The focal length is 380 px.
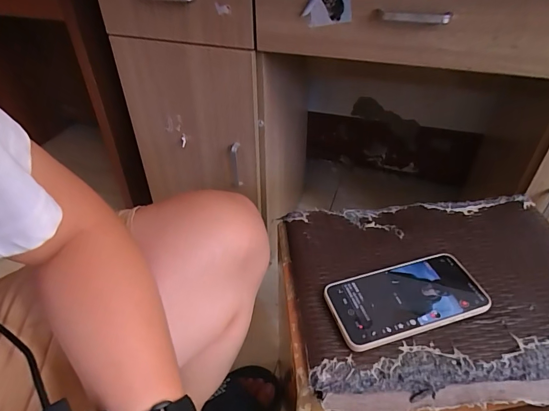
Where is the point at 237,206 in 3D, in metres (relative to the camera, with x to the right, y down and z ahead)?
(-0.038, 0.001, 0.379)

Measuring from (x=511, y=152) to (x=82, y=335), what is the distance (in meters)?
1.22

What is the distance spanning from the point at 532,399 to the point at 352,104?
1.04 m

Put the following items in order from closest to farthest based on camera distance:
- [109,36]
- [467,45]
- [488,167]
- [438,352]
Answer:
[438,352]
[467,45]
[109,36]
[488,167]

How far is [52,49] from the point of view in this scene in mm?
1220

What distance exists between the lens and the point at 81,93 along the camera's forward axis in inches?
51.52

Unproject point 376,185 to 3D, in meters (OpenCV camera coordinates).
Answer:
(0.384, -0.075, 1.410)

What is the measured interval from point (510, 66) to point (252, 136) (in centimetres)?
45.0

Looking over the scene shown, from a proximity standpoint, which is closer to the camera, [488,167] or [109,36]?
[109,36]

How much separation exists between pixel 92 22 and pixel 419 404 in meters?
0.82

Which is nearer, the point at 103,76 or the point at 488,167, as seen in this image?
the point at 103,76

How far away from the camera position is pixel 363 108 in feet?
4.17

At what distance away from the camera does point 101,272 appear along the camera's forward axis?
0.936 ft

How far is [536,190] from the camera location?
640mm

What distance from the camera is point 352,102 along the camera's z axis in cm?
126.0

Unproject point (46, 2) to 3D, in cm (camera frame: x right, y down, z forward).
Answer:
(-46.0, -41.1, 75.8)

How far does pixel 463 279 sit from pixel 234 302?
0.849 ft

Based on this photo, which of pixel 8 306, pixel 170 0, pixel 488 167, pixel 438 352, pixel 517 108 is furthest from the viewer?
pixel 488 167

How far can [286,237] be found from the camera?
527 millimetres

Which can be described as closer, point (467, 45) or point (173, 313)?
point (173, 313)

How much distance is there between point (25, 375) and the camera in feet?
1.09

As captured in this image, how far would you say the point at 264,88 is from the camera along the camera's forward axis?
29.33 inches

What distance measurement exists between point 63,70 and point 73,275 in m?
1.25
